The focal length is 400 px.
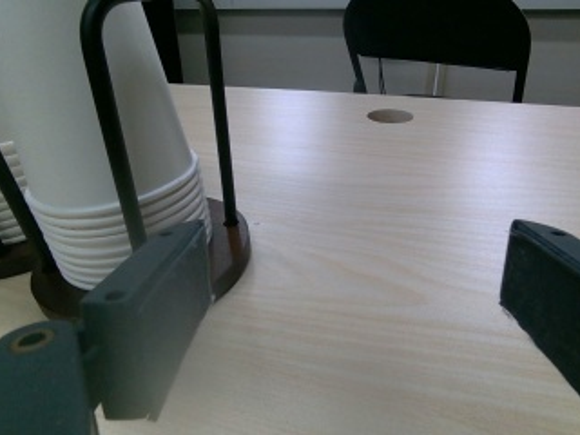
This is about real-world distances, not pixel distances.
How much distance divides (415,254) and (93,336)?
0.581ft

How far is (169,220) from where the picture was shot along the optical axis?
18.0 cm

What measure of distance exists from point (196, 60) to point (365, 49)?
3.264 feet

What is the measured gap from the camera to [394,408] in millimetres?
138

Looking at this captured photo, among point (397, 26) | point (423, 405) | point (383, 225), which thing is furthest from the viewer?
point (397, 26)

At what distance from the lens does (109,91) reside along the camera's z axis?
13.5 cm

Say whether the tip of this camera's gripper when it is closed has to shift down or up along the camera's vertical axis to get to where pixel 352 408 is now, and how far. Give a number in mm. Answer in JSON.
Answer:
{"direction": "down", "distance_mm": 62}

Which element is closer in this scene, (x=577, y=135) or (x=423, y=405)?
(x=423, y=405)

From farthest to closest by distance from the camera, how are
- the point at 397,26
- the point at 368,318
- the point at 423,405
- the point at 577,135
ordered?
the point at 397,26, the point at 577,135, the point at 368,318, the point at 423,405

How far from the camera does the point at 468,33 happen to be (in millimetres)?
808

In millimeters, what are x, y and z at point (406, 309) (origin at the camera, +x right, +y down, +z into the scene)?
(54, 42, 178)

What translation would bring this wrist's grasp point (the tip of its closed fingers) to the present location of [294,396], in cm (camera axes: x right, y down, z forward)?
(-1.6, 6.0, 3.5)

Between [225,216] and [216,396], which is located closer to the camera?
[216,396]

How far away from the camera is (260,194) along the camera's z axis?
0.919 ft

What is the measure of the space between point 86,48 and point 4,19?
3.2 centimetres

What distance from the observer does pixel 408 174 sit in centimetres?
29.4

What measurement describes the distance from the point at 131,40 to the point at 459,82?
58.10 inches

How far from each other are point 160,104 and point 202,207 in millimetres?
55

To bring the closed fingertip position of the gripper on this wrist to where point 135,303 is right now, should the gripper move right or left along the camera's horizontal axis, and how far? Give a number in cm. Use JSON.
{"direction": "left", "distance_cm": 4.3}

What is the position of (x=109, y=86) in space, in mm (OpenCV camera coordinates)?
(-59, -43, 134)

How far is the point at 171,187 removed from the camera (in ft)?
0.574

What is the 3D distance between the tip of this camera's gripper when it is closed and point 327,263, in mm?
101

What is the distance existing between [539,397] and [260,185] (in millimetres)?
213

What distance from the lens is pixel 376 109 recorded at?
1.428ft

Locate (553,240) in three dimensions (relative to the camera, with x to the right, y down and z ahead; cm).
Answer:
(5.7, 0.5, 8.0)

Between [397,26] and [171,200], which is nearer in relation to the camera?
[171,200]

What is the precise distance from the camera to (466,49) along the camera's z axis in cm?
83.6
